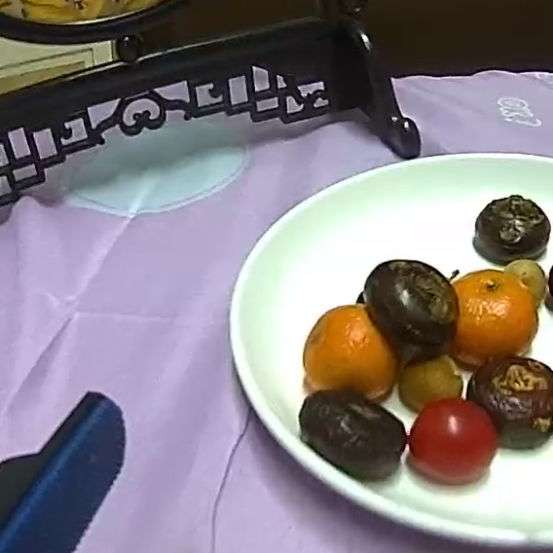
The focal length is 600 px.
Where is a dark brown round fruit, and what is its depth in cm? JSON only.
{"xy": [510, 225], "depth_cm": 31.3}
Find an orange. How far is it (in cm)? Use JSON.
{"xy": [349, 352], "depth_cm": 22.6}
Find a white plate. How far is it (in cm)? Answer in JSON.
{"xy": [311, 264], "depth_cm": 30.9}
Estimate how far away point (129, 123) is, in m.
0.43
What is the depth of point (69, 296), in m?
0.32
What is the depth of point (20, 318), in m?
0.30
